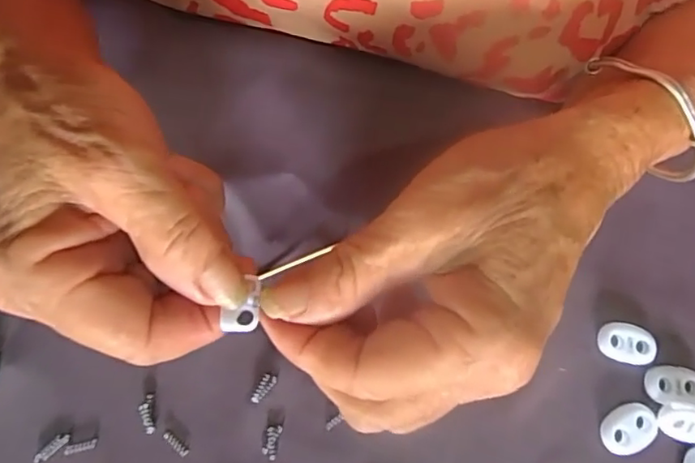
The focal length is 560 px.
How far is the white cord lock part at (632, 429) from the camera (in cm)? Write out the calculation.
Edges: (599, 429), (658, 429)
Physical size ≈ 2.3 cm
Size in pixels = 658 - 599 = 59 px
Depth = focal length · physical size / size in pixels = 560 · 2.3 / 59 = 21.8 cm
